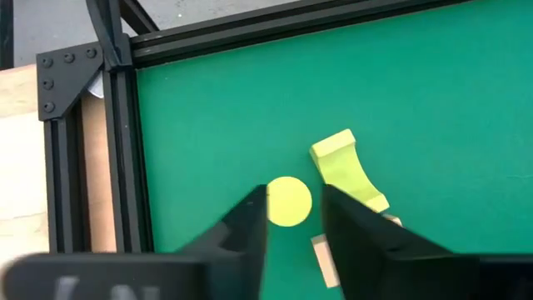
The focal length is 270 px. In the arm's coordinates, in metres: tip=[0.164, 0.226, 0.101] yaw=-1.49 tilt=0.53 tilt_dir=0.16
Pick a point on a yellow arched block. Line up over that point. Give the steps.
Yellow arched block: at (334, 154)
Going straight down, the gripper lands at: (288, 200)
Error right in the picture ≈ 0.032 m
Error up in the picture ≈ 0.032 m
Picture right, in the arm's axes = (cos(yaw), sin(yaw)) = (cos(-1.49), sin(-1.49)) = (0.081, -0.997)
Picture up, in the arm's axes = (-sin(yaw), cos(yaw)) = (0.997, 0.081)
Move = error right * picture right + error up * picture up = 0.032 * (0.081, -0.997) + 0.032 * (0.997, 0.081) = (0.034, -0.029) m
Target = tip + move = (0.164, 0.226) + (0.034, -0.029) = (0.198, 0.197) m
Distance to move = sqrt(0.034^2 + (-0.029)^2) = 0.045 m
Lined up before the move (within 0.02 m)? 0.045 >= 0.02, so no
